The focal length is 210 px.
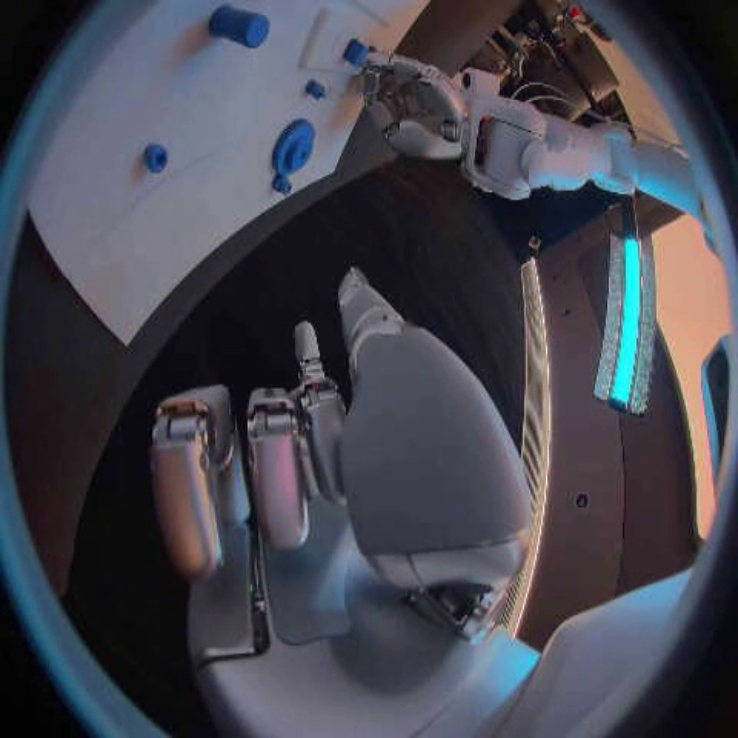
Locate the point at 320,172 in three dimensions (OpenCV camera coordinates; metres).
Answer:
(-0.072, -0.264, 0.285)

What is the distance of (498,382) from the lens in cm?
118.3

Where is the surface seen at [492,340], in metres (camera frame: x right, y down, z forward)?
(0.884, -0.155, 1.250)

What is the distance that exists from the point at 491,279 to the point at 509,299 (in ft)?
1.204

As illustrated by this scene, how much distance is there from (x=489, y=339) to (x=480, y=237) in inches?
37.92

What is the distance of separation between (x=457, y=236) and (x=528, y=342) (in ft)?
3.631

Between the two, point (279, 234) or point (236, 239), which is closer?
point (236, 239)

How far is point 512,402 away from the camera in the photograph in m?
1.258

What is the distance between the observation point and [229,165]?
0.431ft

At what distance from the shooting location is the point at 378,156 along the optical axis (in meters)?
0.456

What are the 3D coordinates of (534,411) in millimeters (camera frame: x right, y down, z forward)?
(1324, 264, 1269)

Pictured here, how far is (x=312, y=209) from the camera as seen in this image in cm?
38.0

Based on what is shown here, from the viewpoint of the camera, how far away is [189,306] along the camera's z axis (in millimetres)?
216

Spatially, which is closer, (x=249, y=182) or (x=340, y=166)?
(x=249, y=182)

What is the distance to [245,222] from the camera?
8.39 inches

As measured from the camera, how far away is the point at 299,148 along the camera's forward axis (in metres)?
0.174

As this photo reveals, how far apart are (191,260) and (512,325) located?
2.050 metres

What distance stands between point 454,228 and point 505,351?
2.749 ft

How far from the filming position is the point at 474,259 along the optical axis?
1.396 metres

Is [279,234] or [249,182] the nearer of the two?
[249,182]

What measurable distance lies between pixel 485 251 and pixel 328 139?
188.9 cm
